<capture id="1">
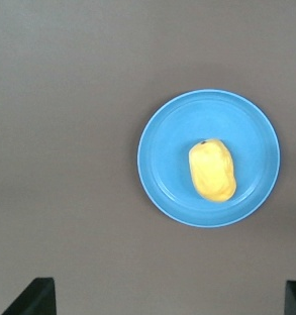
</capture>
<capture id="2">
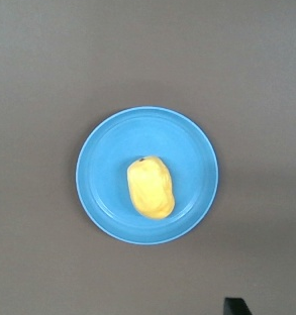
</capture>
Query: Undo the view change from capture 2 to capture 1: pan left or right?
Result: Right
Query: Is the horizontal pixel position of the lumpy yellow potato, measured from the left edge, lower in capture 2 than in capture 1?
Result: Yes
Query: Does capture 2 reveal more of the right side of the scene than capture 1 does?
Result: Yes
